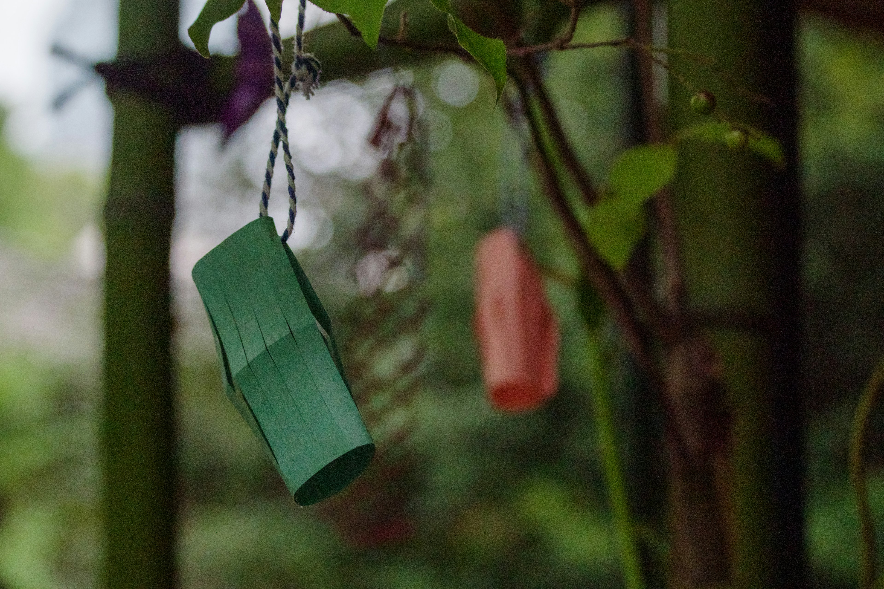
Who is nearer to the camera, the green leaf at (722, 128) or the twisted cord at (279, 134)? twisted cord
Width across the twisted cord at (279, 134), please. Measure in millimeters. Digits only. 3
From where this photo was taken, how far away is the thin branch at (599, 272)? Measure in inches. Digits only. 13
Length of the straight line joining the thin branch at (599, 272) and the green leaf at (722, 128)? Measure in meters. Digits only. 0.06
